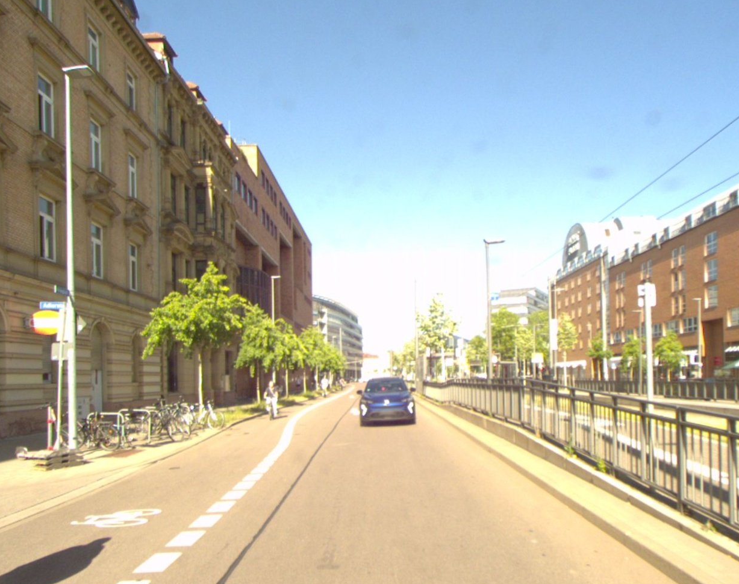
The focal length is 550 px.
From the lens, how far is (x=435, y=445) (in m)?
12.5

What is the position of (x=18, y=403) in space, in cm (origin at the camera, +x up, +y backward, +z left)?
(-320, -1536, 997)

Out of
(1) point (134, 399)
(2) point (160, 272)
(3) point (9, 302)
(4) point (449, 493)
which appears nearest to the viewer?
(4) point (449, 493)

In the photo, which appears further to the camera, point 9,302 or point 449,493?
point 9,302

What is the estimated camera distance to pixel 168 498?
7785 mm

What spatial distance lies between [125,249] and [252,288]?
1797 cm

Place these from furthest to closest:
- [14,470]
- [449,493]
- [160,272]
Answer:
[160,272]
[14,470]
[449,493]

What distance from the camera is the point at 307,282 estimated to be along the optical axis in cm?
7430

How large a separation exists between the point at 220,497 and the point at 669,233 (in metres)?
71.4

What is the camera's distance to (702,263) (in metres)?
59.4

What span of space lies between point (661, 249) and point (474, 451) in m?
67.0

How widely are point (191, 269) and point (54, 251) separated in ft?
39.2

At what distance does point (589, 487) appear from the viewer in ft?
20.9

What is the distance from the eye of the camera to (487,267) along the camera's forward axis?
14.7 m

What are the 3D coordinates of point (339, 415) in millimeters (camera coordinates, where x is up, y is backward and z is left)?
(-5576, -23975, 1332)

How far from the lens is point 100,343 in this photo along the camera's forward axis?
20725mm

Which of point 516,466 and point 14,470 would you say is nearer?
point 516,466

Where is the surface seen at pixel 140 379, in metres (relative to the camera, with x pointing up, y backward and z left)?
(-3.85, -23.45, 9.91)

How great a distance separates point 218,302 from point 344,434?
828 centimetres

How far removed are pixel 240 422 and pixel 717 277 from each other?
54366mm

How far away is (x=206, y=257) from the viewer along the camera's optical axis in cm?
3047

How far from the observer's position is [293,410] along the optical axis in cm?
2992

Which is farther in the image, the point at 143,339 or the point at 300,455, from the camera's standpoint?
the point at 143,339
